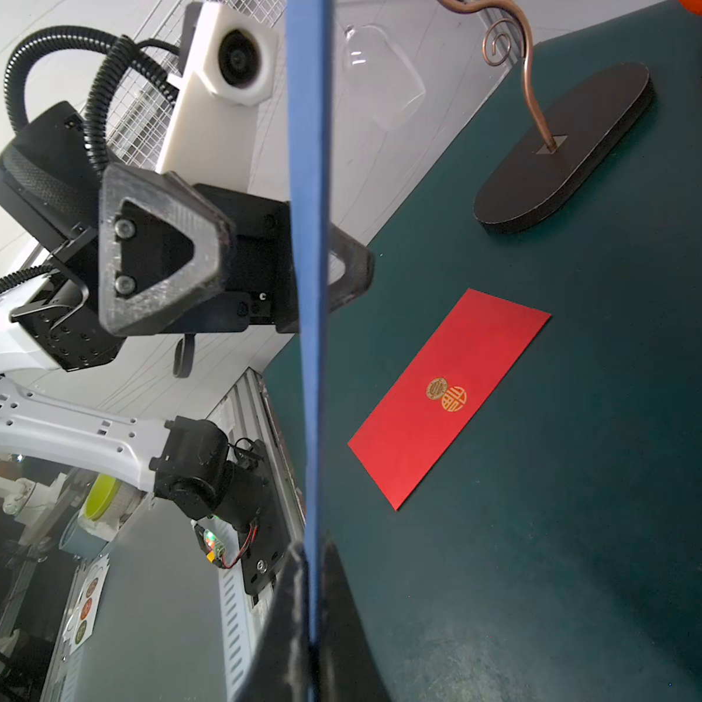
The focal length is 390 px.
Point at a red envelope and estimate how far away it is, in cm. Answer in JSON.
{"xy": [489, 327], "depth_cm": 37.4}
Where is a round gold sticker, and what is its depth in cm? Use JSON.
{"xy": [454, 396], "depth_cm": 36.3}
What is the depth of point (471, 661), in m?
0.256
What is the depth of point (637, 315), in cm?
28.5
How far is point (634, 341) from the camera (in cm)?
27.8
